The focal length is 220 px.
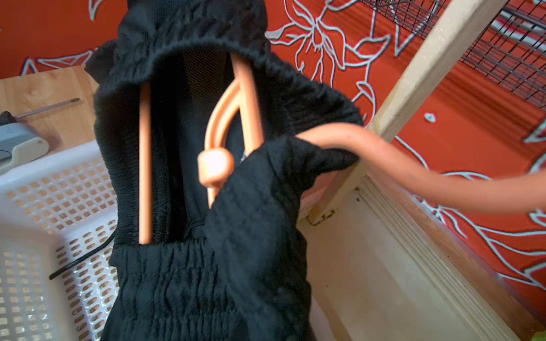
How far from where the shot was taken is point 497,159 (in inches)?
14.42

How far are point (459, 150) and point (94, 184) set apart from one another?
23.65 inches

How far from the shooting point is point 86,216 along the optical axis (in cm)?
32.1

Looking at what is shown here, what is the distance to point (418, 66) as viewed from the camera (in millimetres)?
173

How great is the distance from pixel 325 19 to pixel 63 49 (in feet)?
2.06

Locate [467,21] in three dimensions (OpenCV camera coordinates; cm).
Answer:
(13.0, -9.2, 14.5)

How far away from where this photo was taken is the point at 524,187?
69 millimetres

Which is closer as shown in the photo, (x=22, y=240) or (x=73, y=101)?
(x=22, y=240)

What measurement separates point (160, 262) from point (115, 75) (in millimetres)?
92

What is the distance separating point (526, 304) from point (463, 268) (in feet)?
0.38

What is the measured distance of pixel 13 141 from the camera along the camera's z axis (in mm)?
339

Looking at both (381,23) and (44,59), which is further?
(44,59)

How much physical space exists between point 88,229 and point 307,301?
377 millimetres

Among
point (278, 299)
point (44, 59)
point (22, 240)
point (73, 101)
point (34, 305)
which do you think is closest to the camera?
point (278, 299)

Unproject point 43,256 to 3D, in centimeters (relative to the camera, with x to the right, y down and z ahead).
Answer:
(-30.0, 10.5, 29.0)

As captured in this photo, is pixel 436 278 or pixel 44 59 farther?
pixel 44 59

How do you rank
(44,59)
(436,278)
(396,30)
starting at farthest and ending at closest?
1. (44,59)
2. (396,30)
3. (436,278)

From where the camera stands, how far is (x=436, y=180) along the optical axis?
0.08 m

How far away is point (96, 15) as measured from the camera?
0.52m

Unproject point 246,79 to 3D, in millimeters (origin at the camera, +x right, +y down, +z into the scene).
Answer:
(-12, -38, 96)

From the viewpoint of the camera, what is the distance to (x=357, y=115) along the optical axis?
108 mm

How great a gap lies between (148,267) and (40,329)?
0.25 meters

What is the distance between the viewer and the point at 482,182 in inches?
2.98
